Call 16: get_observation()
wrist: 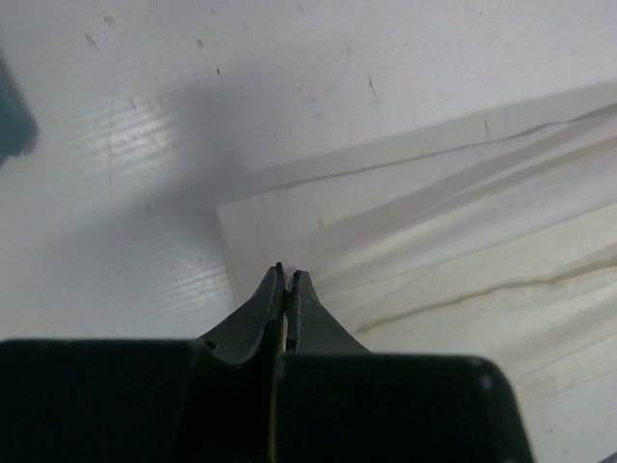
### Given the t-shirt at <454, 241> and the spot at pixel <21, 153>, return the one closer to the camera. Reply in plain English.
Of the t-shirt at <454, 241> and the spot at pixel <21, 153>, the one in front from the camera's view is the spot at pixel <21, 153>.

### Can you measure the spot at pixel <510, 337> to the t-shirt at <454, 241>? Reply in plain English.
Straight-line distance, the spot at pixel <510, 337> to the t-shirt at <454, 241>: 10.6 centimetres.

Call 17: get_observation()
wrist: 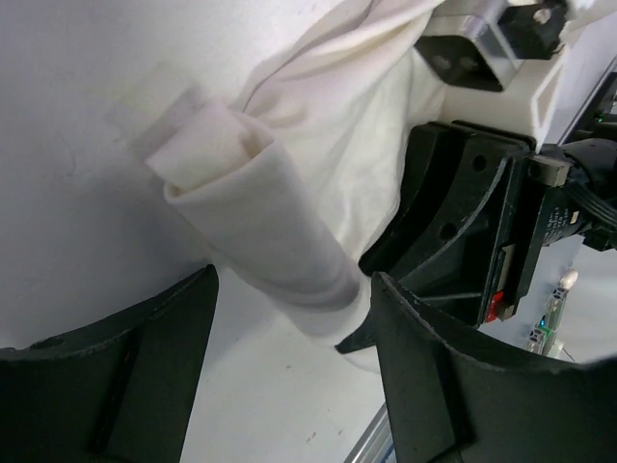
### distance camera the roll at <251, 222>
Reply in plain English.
The estimated depth of the roll at <251, 222> from the camera is 12.4 centimetres.

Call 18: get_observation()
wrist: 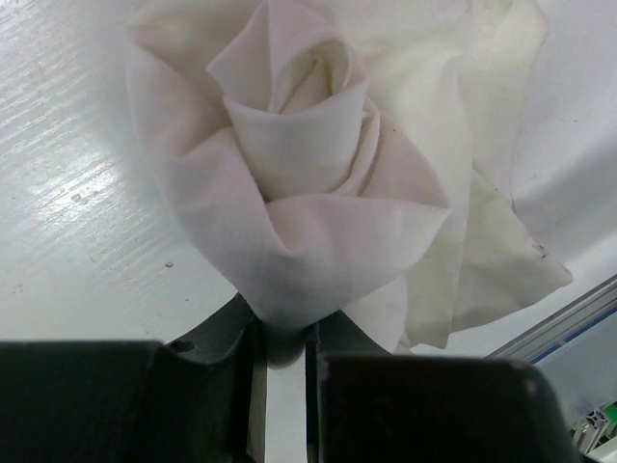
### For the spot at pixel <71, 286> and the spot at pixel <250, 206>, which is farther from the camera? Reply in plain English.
Comparing how far the spot at pixel <71, 286> and the spot at pixel <250, 206> are from the camera, the farther is the spot at pixel <71, 286>.

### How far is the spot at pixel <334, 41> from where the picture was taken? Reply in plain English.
The camera is separated from the spot at pixel <334, 41> by 10.8 centimetres.

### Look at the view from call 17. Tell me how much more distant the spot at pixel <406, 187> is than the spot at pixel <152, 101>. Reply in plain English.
Relative to the spot at pixel <152, 101>, the spot at pixel <406, 187> is further back by 8.5 centimetres.

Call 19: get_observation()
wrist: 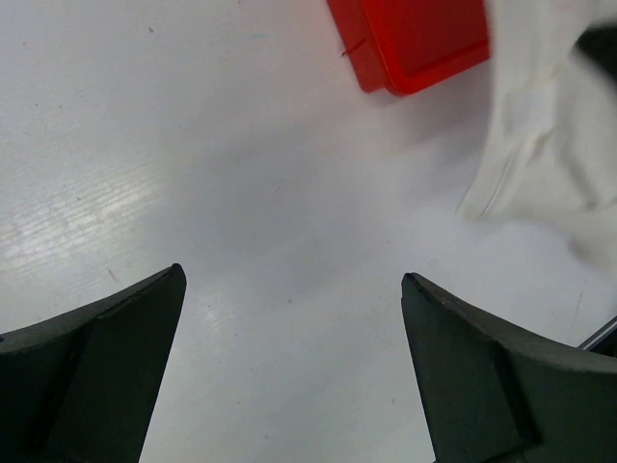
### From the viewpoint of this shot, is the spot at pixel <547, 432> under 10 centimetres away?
yep

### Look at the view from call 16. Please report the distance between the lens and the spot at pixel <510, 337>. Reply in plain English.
The estimated depth of the spot at pixel <510, 337> from the camera is 29.4 centimetres.

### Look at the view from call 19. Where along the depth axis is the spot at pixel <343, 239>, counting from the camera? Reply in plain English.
The z-distance from the camera to the spot at pixel <343, 239> is 39.3 centimetres.

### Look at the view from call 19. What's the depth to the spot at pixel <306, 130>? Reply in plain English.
The spot at pixel <306, 130> is at a depth of 36.8 centimetres.

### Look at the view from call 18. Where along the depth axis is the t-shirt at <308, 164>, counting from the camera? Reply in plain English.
The t-shirt at <308, 164> is at a depth of 11.2 centimetres.

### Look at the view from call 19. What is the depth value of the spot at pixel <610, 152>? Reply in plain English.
The range from the camera to the spot at pixel <610, 152> is 22.0 centimetres.

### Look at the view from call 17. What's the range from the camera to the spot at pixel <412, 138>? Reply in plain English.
The depth of the spot at pixel <412, 138> is 19.9 centimetres.

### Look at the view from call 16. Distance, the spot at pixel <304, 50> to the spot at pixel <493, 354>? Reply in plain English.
The spot at pixel <304, 50> and the spot at pixel <493, 354> are 26.2 centimetres apart.

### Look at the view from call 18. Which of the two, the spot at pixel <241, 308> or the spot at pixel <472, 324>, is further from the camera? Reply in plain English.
Of the two, the spot at pixel <241, 308> and the spot at pixel <472, 324>, the farther is the spot at pixel <472, 324>.

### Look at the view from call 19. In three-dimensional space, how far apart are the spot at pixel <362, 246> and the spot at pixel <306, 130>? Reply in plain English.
A string stretched from the spot at pixel <362, 246> to the spot at pixel <306, 130> would measure 13.3 centimetres.

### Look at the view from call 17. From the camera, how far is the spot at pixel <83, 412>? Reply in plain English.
The camera is separated from the spot at pixel <83, 412> by 6.4 centimetres.

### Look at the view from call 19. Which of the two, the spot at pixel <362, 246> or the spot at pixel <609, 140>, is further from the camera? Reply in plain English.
Between the spot at pixel <362, 246> and the spot at pixel <609, 140>, the greater distance from the camera belongs to the spot at pixel <362, 246>.

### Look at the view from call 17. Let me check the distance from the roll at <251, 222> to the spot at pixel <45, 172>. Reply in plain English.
In the real scene, the roll at <251, 222> and the spot at pixel <45, 172> are separated by 5.8 centimetres, point to point.

